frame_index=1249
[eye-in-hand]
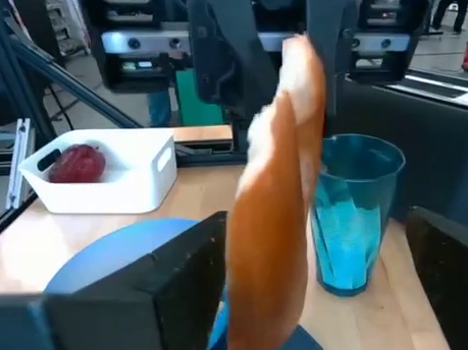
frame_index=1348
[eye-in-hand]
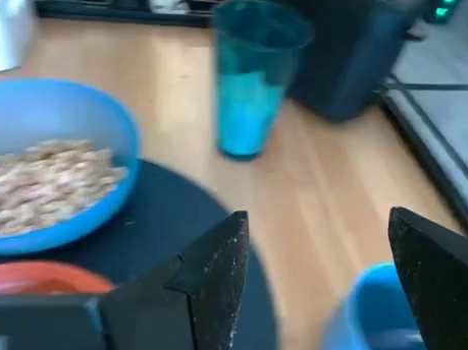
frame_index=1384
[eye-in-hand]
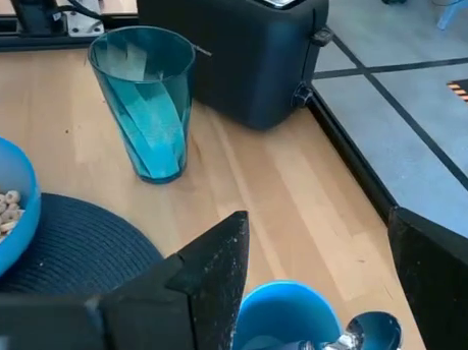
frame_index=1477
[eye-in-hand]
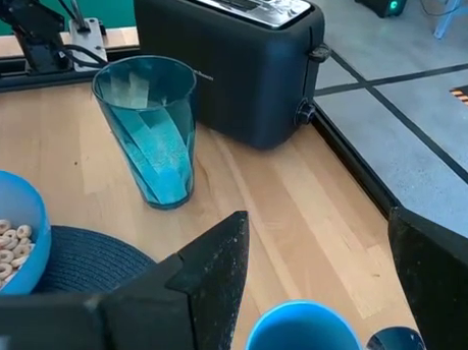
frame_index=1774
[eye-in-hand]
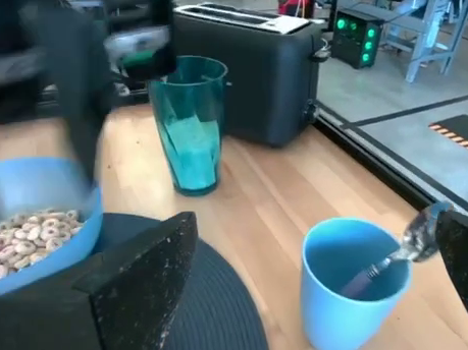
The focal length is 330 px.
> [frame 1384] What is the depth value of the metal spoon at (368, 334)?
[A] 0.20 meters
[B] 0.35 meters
[A]
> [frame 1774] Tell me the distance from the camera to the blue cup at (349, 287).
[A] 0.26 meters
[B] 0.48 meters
[A]
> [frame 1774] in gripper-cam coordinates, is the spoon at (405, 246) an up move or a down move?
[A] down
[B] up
[A]
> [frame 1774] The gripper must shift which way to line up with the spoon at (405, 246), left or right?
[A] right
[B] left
[A]
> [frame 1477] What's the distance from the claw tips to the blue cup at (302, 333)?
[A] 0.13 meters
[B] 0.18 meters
[B]
